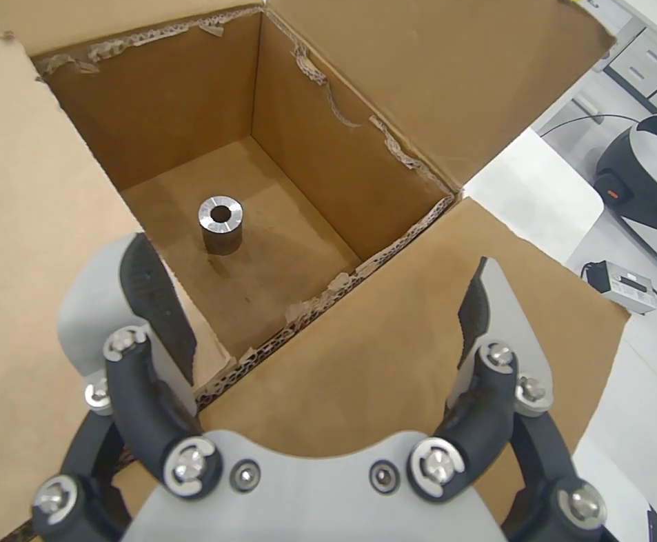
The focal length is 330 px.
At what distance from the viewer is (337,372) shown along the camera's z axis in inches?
6.05

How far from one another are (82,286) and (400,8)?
0.813 ft

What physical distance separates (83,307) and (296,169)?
0.31m

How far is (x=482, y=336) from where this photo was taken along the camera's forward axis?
9.3 centimetres

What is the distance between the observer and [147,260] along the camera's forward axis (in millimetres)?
102

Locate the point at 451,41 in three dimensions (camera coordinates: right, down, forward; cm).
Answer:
(7.9, -14.8, 20.1)

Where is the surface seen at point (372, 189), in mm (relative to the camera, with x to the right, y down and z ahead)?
(40, -73, 293)

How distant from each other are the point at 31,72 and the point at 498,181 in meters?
0.54

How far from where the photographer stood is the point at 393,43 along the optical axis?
22.0 centimetres

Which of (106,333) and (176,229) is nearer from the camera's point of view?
(106,333)

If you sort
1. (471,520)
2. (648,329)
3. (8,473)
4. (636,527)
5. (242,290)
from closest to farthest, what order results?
(471,520) < (8,473) < (242,290) < (636,527) < (648,329)

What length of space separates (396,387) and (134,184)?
31.8cm

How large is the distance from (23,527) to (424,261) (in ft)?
0.67

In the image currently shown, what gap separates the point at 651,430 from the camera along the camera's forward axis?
44.73 inches

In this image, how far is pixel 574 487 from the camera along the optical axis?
6.9cm

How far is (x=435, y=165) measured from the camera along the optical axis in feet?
0.78

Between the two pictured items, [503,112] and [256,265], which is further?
[256,265]

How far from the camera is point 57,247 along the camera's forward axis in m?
0.13

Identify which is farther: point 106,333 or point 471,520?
point 106,333

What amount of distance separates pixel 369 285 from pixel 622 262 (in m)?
1.76

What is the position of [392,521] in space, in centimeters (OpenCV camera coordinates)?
(1.0, 4.1, 5.6)

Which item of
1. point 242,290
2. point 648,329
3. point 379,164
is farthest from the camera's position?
point 648,329

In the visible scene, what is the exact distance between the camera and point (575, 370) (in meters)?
0.17
